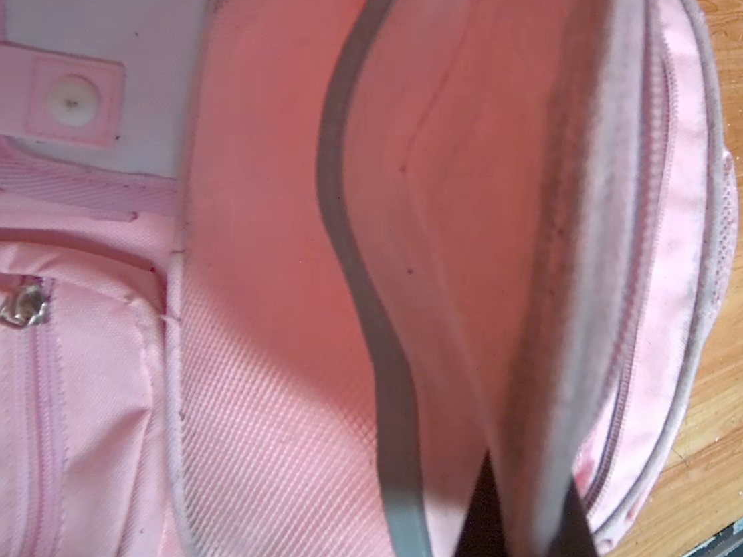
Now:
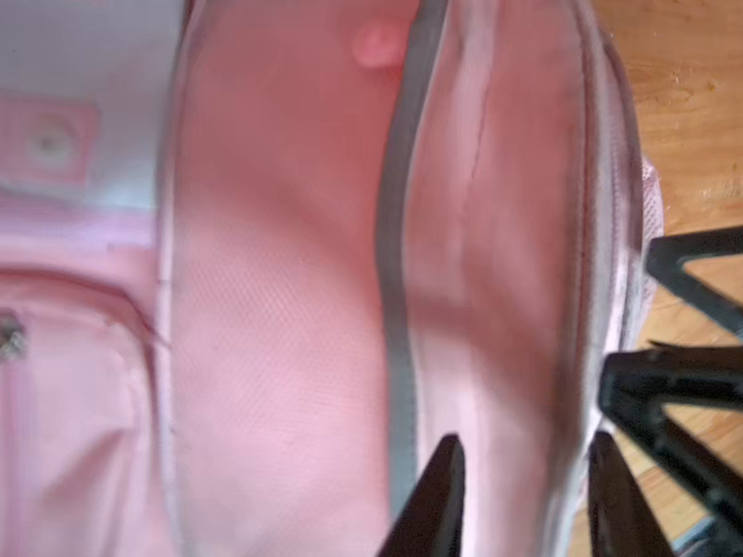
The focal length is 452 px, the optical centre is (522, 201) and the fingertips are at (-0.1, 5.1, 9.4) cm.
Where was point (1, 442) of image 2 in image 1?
[29, 411]
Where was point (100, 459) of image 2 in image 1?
[121, 437]
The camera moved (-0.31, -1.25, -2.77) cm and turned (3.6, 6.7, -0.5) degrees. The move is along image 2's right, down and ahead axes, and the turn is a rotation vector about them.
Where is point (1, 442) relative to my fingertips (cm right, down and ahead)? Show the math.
Match in image 1: (29, 411)
Lens distortion: small
Without the rotation = (29, 411) rotated by (-3.6, -6.7, 0.5) degrees = (-129, 478)
Parallax in x = -129 − 1 = -130 px
Pixels from centre = -129 − 522 = -651 px
Depth = (focal length × move right − pixels from centre × move ahead) / parallax = (452 × (-0.31) − (-651) × (-2.77)) / (-130) = (-140.12 − 1803.27) / (-130) = -1943.39 / (-130) = 14.9 cm
Right of the camera ≈ -17.3 cm
Down from the camera ≈ 7.5 cm
From the fingertips = (right, down, depth) − fingertips = (-17.3, 7.5, 14.9) − (-0.1, 5.1, 9.4) = (-17.2, 2.4, 5.5) cm
Would closing now pinch that exact spot? no
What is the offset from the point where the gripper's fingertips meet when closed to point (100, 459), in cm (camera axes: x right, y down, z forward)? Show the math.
Match in image 1: (121, 437)
Lens distortion: small
Without the rotation = (121, 437) rotated by (-3.6, -6.7, 0.5) degrees = (-7, 504)
Parallax in x = -7 − 100 = -107 px
Pixels from centre = -7 − 522 = -529 px
Depth = (focal length × move right − pixels from centre × move ahead) / parallax = (452 × (-0.31) − (-529) × (-2.77)) / (-107) = (-140.12 − 1465.33) / (-107) = -1605.45 / (-107) = 15.0 cm
Right of the camera ≈ -14.1 cm
Down from the camera ≈ 8.0 cm
From the fingertips = (right, down, depth) − fingertips = (-14.1, 8.0, 15.0) − (-0.1, 5.1, 9.4) = (-14.0, 2.9, 5.6) cm
Would closing now pinch that exact spot? no
